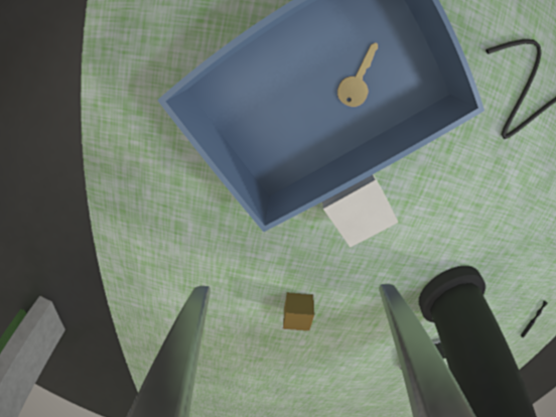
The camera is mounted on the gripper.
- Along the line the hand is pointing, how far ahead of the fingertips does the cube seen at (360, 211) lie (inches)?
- ~3.9 inches
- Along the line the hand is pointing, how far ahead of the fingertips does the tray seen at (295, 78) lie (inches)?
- ~5.8 inches
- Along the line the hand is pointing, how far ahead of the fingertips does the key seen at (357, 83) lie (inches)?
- ~5.6 inches
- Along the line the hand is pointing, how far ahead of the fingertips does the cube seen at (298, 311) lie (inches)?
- ~4.5 inches
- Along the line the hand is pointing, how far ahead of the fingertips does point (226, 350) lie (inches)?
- ~5.6 inches
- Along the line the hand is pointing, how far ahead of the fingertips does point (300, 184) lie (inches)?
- ~5.3 inches
